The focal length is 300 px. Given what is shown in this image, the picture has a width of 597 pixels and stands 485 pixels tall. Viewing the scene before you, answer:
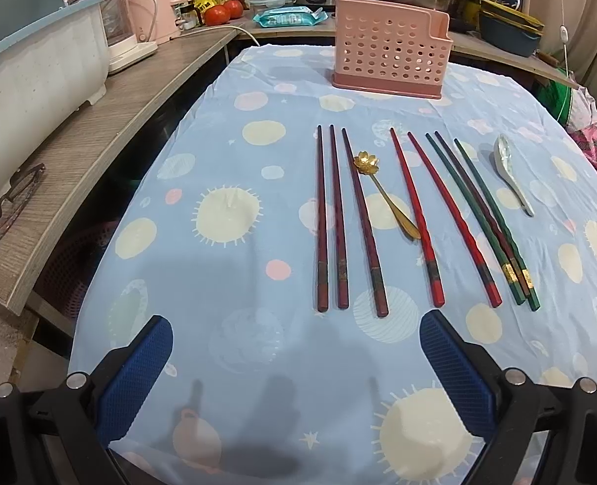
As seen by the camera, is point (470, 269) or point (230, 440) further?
point (470, 269)

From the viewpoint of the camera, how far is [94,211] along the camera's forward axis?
558mm

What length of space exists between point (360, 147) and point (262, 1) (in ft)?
2.44

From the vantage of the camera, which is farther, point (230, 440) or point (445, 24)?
point (445, 24)

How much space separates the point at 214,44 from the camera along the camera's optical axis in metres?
0.50

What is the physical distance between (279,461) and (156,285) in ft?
0.53

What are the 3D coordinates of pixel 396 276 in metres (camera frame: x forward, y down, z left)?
(0.228, 0.027, -0.077)

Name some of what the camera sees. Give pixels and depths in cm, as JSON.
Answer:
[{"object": "bench", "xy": [204, 350], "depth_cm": 19.4}, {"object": "pink basket", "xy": [389, 49], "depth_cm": 36.5}, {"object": "white spoon", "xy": [512, 175], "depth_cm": 30.0}, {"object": "gold spoon", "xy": [387, 197], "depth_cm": 28.0}]

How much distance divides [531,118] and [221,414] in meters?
0.63

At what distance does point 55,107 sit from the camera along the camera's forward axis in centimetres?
27.9

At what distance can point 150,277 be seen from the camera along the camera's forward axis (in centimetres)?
23.1

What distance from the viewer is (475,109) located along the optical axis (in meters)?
0.40

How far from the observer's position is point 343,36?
36.3 centimetres

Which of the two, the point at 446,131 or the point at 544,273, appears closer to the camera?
the point at 544,273

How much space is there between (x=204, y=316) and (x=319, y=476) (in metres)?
0.14

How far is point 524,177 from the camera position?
0.30 metres

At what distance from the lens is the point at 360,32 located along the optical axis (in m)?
0.35

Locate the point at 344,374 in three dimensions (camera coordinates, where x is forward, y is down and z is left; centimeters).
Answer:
(18.3, 8.7, -3.0)
